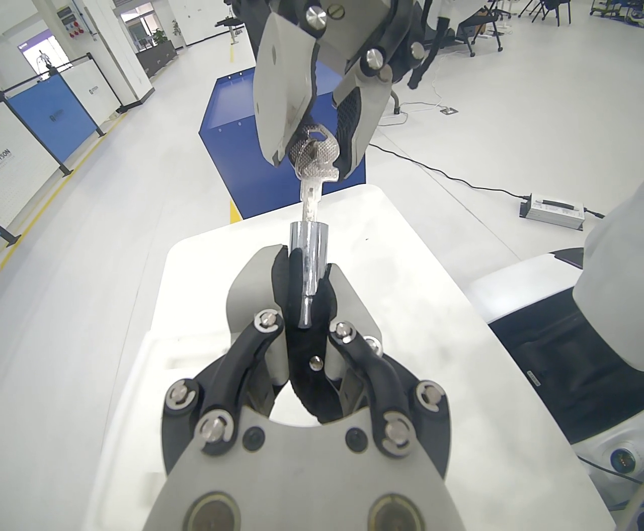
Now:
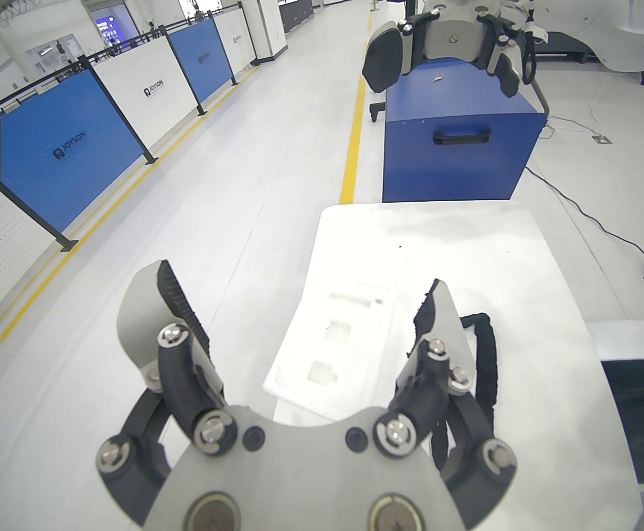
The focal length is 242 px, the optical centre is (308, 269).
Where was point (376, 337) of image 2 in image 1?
hidden
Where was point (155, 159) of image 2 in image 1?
[17, 237]
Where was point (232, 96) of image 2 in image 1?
[100, 147]
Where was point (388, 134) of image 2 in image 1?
[209, 144]
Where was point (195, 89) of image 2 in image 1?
[53, 150]
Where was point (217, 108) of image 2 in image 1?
[84, 163]
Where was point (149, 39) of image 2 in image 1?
out of view
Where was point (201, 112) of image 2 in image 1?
[66, 172]
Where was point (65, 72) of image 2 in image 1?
out of view
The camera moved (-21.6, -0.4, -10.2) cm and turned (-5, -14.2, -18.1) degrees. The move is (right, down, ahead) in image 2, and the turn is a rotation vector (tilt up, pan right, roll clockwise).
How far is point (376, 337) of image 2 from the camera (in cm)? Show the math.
Match in image 1: hidden, so can't triangulate
Depth by eye ≈ 47.6 cm
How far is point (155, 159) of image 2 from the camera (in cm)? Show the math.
Match in image 1: (17, 237)
Lens distortion: too large to triangulate
Depth by eye ≈ 303.1 cm
